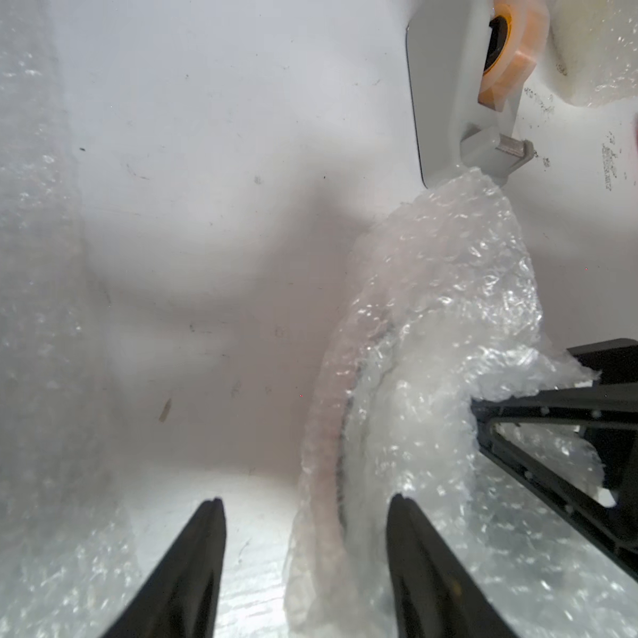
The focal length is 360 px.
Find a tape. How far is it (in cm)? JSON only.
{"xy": [525, 36], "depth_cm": 18.6}
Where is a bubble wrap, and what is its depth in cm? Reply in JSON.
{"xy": [631, 47], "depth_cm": 25.4}
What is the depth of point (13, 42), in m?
0.133
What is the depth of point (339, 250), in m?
0.184
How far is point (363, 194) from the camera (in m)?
0.198
